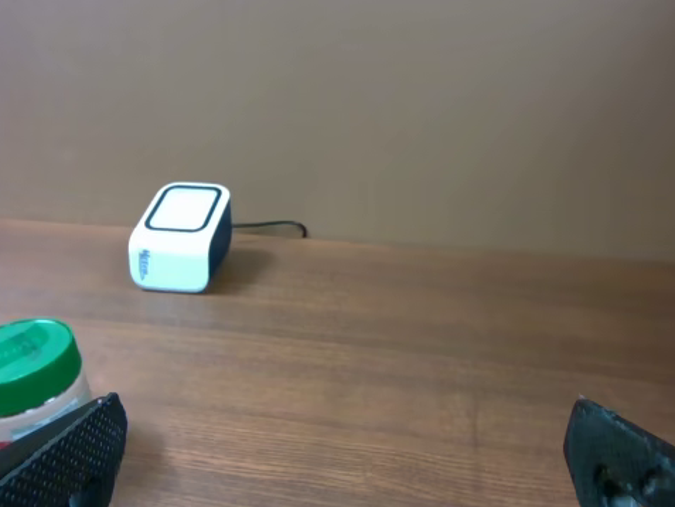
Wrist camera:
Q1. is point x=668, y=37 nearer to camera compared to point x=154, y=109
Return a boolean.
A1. true

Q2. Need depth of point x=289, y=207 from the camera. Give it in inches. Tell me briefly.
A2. The distance between the lens and point x=289, y=207 is 24.9 inches.

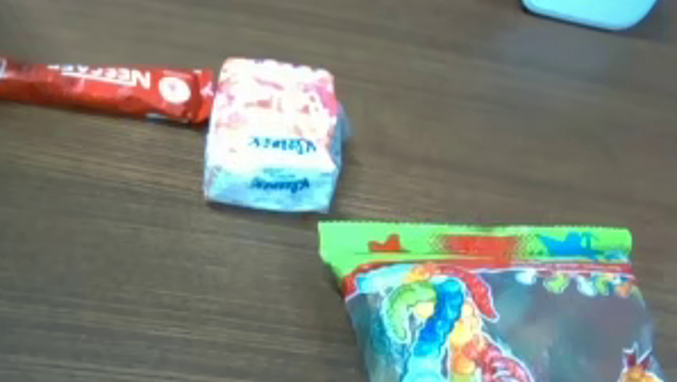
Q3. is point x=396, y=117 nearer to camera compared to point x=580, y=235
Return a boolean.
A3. false

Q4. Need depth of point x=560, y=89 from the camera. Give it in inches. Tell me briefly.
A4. The distance between the lens and point x=560, y=89 is 18.0 inches.

